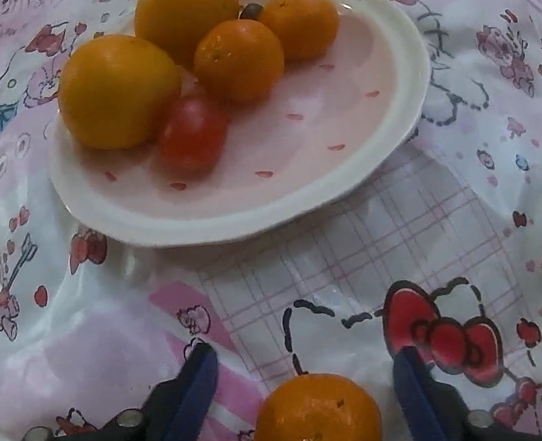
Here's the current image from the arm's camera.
Determine the distance from the spot at x=178, y=267 to the spot at x=272, y=318. (Unit: mm) No need to be exact. Answer in JSON. Answer: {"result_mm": 45}
Determine the distance from the spot at x=83, y=120 to the spot at x=300, y=142. (Unit: mm) No need to be exact. Answer in JSON. Answer: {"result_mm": 101}
Determine the distance from the spot at x=40, y=303 to the spot at x=365, y=371. (Unit: mm) No need to be exact. Answer in JSON. Answer: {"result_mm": 152}
From where the camera sits, does the spot at x=178, y=267 lie nearer than the spot at x=365, y=371? Answer in JSON. Answer: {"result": false}
